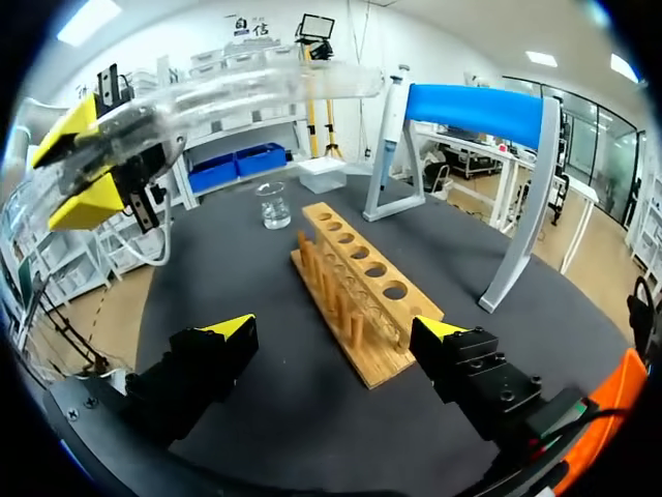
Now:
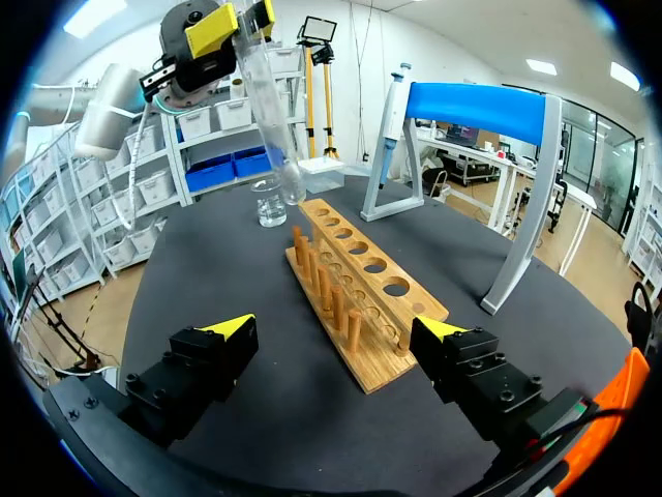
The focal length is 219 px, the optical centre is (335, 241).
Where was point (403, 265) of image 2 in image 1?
[402, 268]
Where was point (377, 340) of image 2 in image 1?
[378, 338]
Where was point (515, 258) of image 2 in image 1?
[513, 256]
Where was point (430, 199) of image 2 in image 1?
[432, 196]
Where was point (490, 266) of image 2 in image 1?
[489, 264]
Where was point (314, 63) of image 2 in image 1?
[314, 60]
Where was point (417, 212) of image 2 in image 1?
[418, 211]
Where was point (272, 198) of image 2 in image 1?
[276, 201]
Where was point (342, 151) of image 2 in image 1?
[344, 147]
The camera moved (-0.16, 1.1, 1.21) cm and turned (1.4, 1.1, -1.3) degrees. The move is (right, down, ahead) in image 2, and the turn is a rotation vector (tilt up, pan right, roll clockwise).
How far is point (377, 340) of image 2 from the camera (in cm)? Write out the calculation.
Same point in image 1: (378, 338)
Lens distortion: too large to triangulate
Estimated depth ~ 19.9 cm
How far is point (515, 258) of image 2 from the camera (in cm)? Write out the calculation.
Same point in image 1: (513, 256)
Lens distortion: too large to triangulate
Estimated depth ~ 18.5 cm
